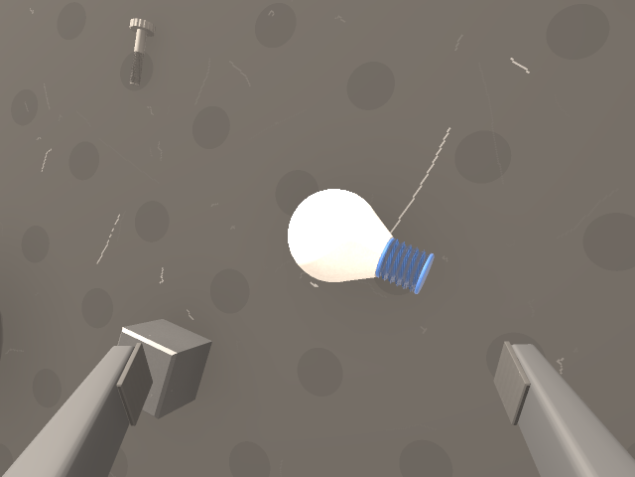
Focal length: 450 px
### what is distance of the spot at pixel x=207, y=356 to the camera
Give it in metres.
~0.215 metres

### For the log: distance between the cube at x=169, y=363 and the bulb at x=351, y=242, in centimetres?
~9.4 centimetres

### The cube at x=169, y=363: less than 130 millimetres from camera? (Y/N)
N

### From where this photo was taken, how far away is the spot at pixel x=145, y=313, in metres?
~0.230 metres

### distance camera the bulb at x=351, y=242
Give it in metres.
~0.162 metres

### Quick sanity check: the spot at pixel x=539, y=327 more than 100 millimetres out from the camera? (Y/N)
Y

